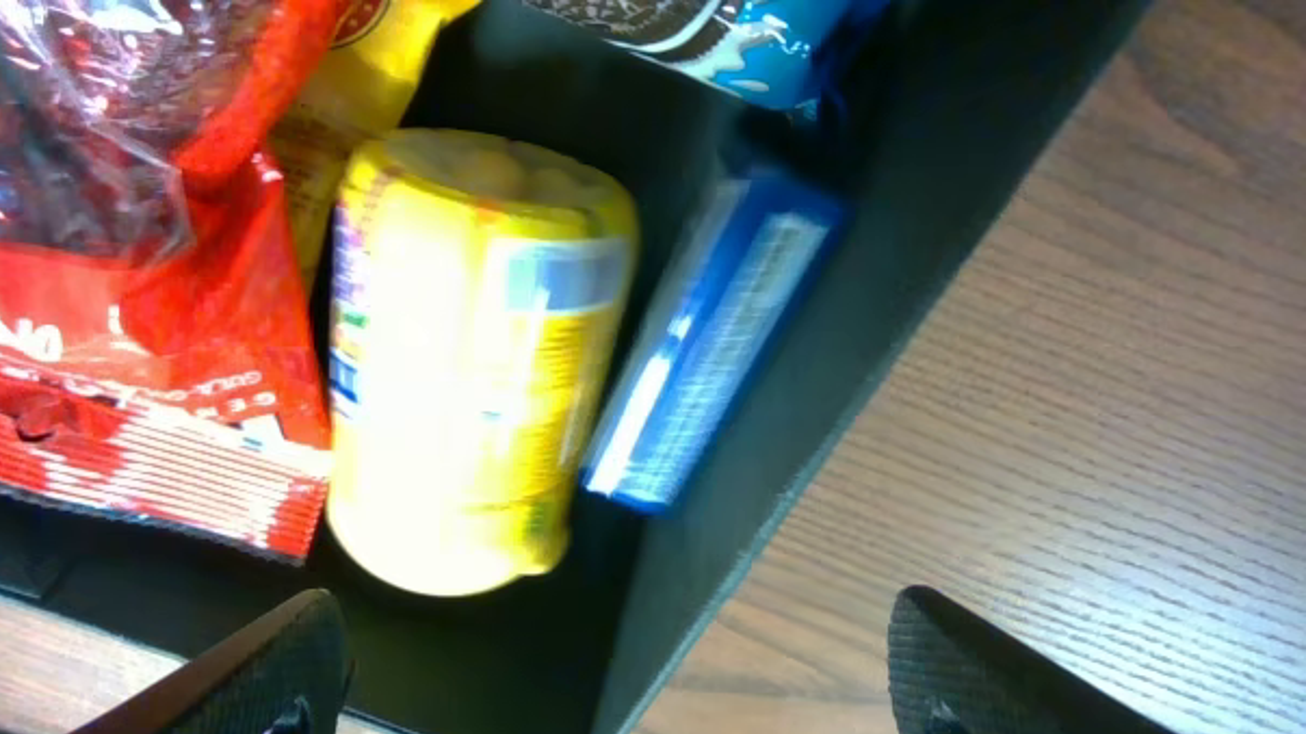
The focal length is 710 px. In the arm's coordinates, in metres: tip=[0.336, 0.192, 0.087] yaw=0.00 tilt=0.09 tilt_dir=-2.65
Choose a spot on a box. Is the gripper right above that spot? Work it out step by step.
Box: at (518, 672)
Going straight down, the gripper lands at: (630, 436)
Error right in the image ~ -0.024 m
Error up in the image ~ -0.059 m
Image right, in the arm's axes = (cos(yaw), sin(yaw)) = (cos(0.00), sin(0.00)) = (1.000, 0.000)
Image up, in the arm's axes = (-sin(yaw), cos(yaw)) = (0.000, 1.000)
Move = error right * image right + error up * image up = -0.024 * (1.000, 0.000) + (-0.059) * (0.000, 1.000) = (-0.024, -0.059) m
Goal = tip + move = (0.336, 0.192) + (-0.024, -0.059) = (0.312, 0.133) m
Length of the move = sqrt((-0.024)**2 + (-0.059)**2) = 0.064 m
Lined up (within 0.02 m)? 0.064 >= 0.02, so no
